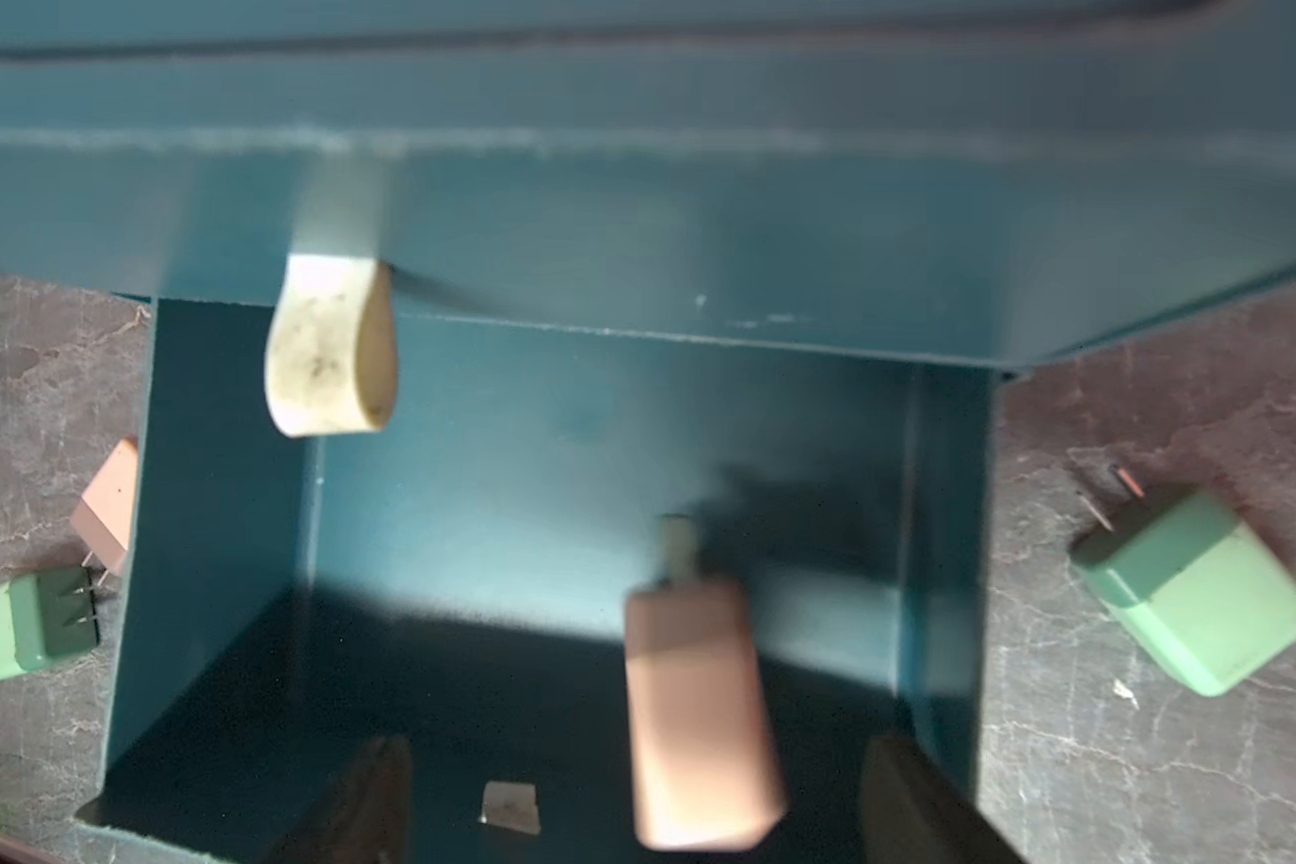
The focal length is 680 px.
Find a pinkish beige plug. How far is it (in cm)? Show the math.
Position in the image: (708, 787)
Edge pixels: (628, 688), (759, 681)
Size in pixels = sqrt((759 - 628)^2 + (688 - 681)^2) = 131 px
Physical size: about 2.8 cm
Depth = focal length * physical size / size in pixels = 680 * 2.8 / 131 = 14.5 cm
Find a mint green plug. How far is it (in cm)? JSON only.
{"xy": [1183, 569], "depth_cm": 19.8}
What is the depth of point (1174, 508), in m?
0.202
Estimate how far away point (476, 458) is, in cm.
19.9
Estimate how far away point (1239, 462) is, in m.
0.220
